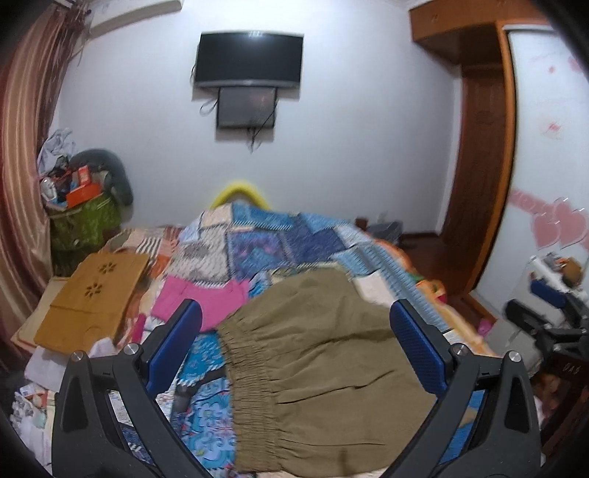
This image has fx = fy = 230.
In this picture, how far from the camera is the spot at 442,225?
Close to 2140 mm.
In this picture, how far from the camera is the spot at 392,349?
Close to 359 mm.
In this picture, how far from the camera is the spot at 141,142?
Close to 1232 mm.
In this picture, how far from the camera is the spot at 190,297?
Close to 534 mm.
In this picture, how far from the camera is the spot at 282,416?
Close to 213 mm.
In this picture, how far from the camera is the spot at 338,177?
Close to 1723 mm.
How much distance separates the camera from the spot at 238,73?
It's about 1165 mm away.
